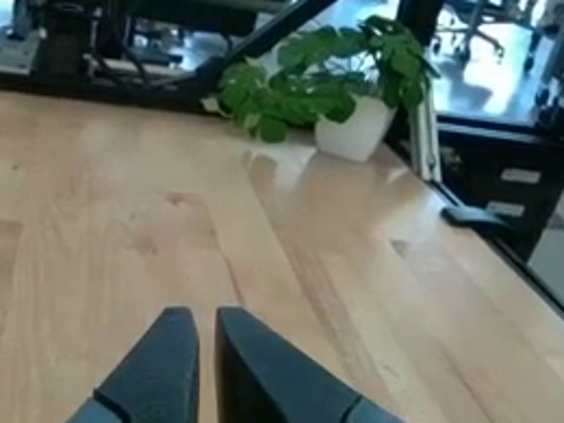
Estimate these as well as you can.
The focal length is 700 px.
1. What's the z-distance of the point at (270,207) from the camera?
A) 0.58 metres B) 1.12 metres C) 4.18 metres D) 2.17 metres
A
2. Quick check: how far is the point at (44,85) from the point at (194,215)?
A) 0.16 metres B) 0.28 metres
B
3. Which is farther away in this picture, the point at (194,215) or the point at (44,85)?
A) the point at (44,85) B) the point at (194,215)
A
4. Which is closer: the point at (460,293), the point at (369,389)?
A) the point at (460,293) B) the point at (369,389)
B
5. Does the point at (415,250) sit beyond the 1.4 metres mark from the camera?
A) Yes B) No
B
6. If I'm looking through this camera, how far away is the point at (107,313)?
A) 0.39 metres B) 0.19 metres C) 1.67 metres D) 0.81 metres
A
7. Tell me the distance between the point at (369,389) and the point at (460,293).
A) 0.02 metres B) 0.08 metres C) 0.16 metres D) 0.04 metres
C
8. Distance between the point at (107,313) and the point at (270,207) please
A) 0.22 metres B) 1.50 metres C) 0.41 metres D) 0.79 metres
A
